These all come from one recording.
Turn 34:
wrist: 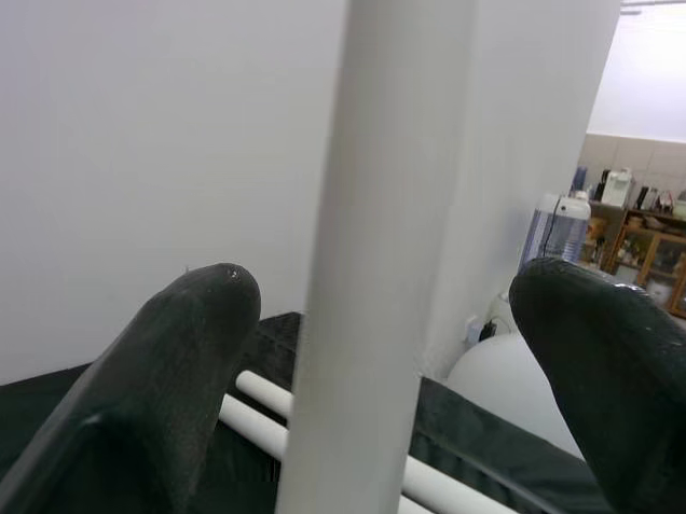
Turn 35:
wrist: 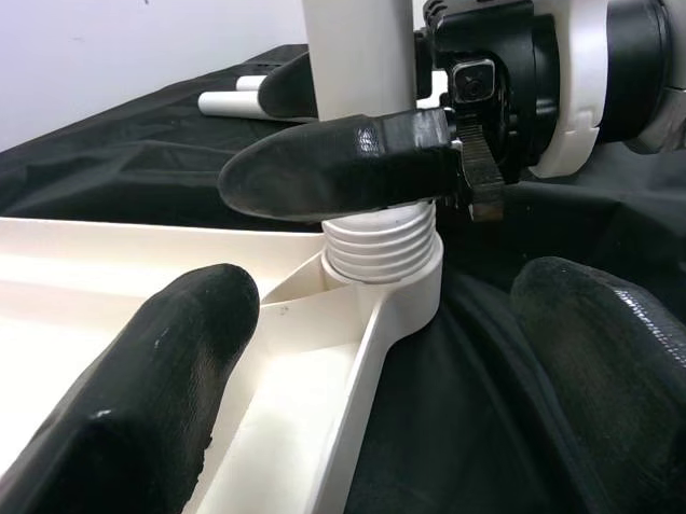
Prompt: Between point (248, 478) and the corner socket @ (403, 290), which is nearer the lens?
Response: Point (248, 478)

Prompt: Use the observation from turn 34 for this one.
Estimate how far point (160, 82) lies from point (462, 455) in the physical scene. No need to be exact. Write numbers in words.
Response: Five hundred forty-seven millimetres

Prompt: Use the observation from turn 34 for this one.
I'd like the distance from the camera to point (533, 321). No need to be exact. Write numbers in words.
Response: Ninety-two millimetres

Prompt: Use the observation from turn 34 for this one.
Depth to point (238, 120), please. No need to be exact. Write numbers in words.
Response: Five hundred seventy-three millimetres

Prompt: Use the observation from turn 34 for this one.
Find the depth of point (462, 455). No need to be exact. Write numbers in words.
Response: Five hundred six millimetres

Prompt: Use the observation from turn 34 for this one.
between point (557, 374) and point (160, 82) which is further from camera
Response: Point (160, 82)

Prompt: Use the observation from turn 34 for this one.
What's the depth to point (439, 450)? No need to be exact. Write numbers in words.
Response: Five hundred eight millimetres

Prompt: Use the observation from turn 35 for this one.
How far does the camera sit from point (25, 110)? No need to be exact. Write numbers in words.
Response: Four hundred sixty-nine millimetres

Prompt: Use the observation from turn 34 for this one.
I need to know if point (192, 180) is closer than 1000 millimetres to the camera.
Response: Yes

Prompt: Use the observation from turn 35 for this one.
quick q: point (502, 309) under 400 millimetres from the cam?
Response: Yes

